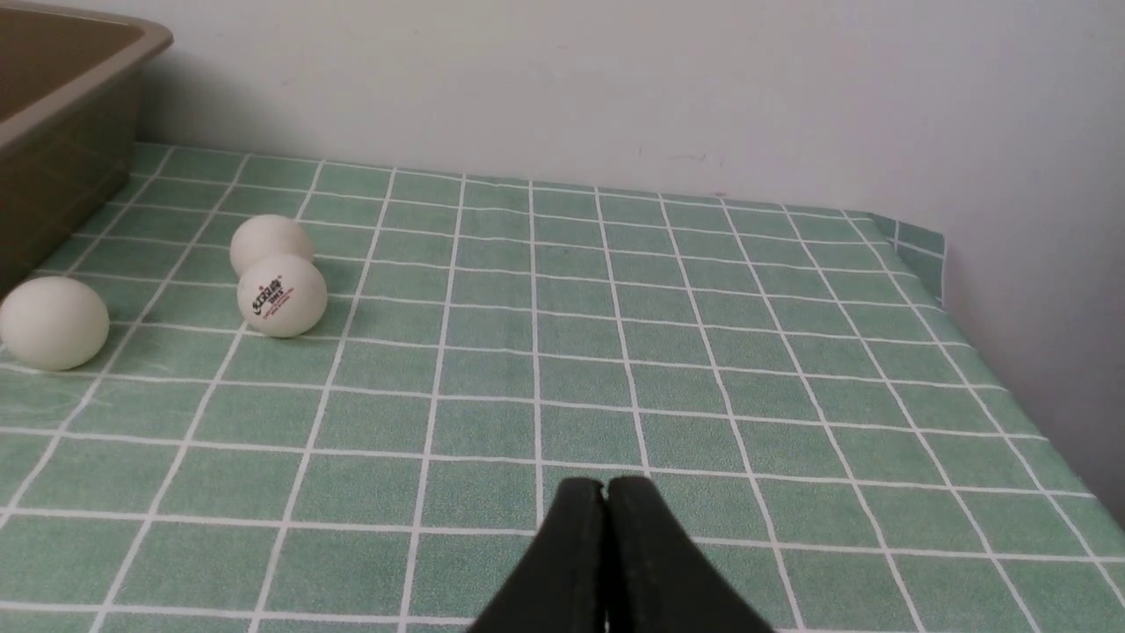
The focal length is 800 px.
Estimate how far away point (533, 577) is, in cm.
8.6
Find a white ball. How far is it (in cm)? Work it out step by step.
Location: (53, 310)
Opposite edges: (54, 276), (54, 370)
Size in the image = 370 - 276 = 94 px
True size: about 3.9 cm
Depth = focal length * true size / size in the image = 800 * 3.9 / 94 = 33.2 cm
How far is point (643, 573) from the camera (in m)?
0.086
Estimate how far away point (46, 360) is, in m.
0.333
